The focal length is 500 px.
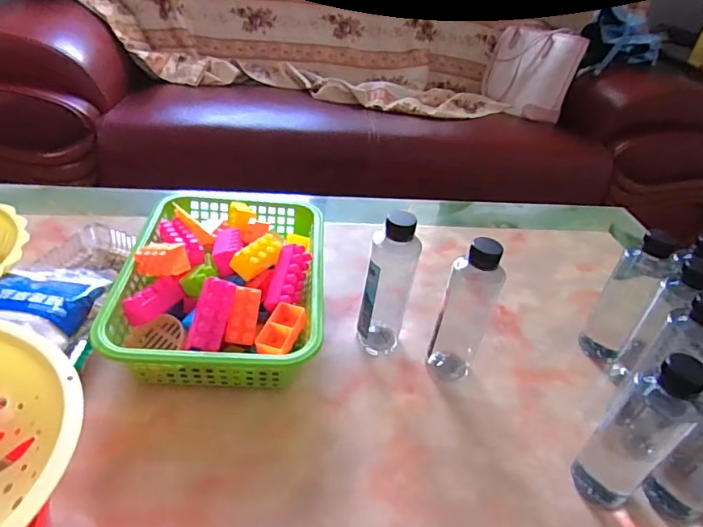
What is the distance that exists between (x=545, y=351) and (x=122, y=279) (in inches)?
20.18

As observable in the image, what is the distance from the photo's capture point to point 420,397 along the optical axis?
54.5 centimetres

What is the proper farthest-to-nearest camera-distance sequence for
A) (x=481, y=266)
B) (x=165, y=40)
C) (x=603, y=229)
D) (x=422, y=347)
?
(x=165, y=40)
(x=603, y=229)
(x=422, y=347)
(x=481, y=266)

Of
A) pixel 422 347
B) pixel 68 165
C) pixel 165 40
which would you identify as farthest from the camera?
pixel 165 40

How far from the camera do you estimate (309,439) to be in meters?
0.490

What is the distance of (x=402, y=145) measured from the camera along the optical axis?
1294 millimetres

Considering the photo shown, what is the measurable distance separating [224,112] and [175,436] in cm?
100.2

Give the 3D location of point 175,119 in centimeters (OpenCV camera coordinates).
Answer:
(-44.3, -36.3, 124.8)

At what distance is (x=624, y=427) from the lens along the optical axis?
0.438 m

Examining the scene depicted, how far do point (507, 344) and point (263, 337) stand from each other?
312 millimetres

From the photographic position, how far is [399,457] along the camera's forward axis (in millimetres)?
488

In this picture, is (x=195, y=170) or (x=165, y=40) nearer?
(x=195, y=170)

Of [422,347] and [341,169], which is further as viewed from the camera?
[341,169]

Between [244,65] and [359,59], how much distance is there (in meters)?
0.370

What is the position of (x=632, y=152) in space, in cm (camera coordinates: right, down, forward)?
(76.4, -30.2, 134.8)

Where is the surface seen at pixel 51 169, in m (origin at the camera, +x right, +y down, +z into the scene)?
(-0.706, -0.221, 1.164)

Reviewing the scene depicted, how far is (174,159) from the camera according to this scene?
1.281 m

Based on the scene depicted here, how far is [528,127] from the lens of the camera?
4.599 feet

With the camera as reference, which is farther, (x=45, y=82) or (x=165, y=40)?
(x=165, y=40)

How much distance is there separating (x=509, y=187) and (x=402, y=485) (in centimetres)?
102.9

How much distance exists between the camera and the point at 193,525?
0.415m

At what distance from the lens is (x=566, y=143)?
142.3 centimetres

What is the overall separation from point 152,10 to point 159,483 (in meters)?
1.469
